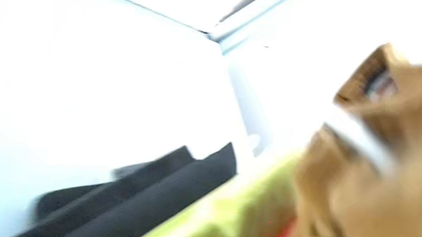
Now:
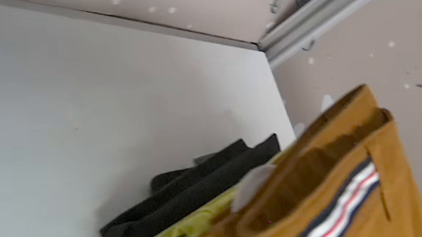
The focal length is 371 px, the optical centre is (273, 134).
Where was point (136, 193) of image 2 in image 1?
out of view
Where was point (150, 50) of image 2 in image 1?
[57, 5]
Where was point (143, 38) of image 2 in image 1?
out of view
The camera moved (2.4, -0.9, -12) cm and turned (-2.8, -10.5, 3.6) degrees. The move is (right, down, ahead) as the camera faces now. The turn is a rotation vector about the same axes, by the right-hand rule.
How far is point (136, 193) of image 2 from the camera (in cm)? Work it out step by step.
Same point in image 1: out of view, so can't triangulate
Depth by eye ≈ 35.4 cm
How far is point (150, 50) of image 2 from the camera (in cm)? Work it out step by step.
Same point in image 1: (57, 5)
Lens distortion: small, but non-square pixels can throw off triangulation
Depth by eye ≈ 43.7 cm
